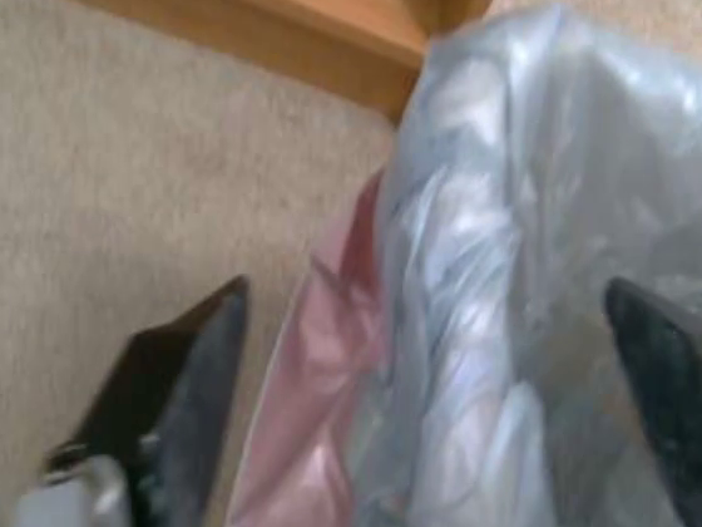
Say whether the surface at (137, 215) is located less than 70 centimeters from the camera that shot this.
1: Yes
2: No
1

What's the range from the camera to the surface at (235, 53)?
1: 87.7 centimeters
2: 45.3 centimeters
2

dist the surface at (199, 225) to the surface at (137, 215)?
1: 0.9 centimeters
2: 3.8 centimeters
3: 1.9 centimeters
2

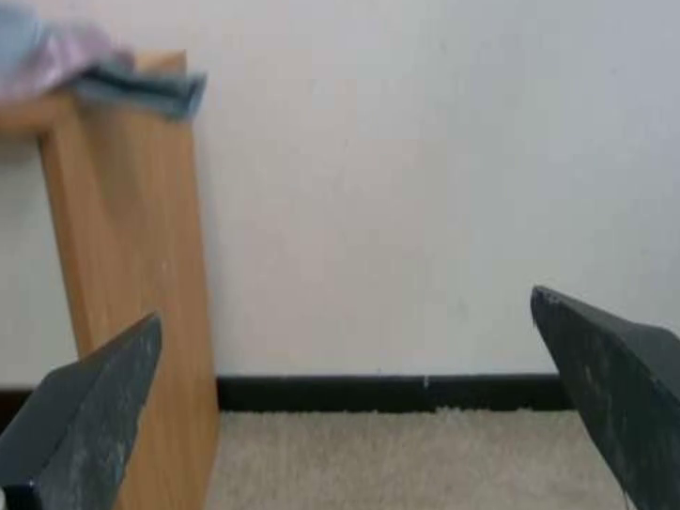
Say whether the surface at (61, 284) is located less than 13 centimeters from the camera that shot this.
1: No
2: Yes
1

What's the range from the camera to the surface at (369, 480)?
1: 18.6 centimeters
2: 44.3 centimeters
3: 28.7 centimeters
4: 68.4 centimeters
4

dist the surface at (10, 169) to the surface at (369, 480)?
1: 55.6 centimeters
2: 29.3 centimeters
1

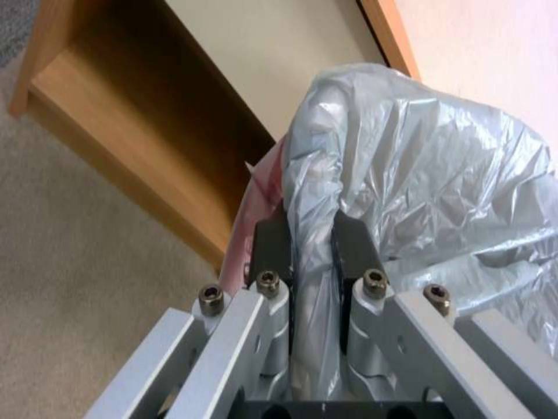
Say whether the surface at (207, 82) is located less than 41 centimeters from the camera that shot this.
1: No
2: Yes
1

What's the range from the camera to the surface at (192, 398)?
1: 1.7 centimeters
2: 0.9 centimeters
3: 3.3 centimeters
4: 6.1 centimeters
4

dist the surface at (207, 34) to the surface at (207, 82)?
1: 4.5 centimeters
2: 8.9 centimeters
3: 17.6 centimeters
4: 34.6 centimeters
4

